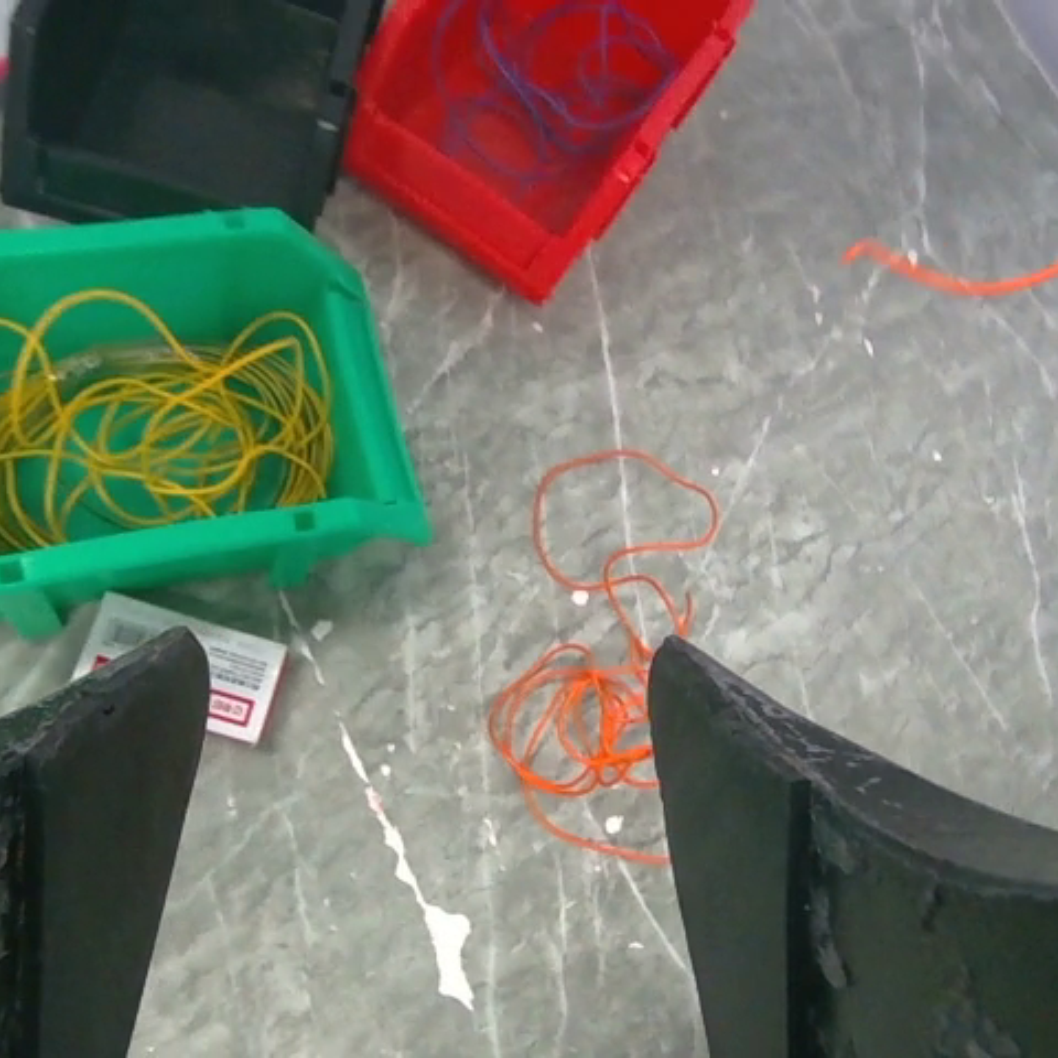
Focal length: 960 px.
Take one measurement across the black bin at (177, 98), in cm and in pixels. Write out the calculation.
Actual size ~ 12.7 cm
Edges: (4, 107), (348, 113)
Apparent size = sqrt((348 - 4)**2 + (113 - 107)**2) = 344 px
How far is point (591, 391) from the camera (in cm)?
44.8
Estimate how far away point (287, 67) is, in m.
0.455
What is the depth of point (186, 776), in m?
0.138
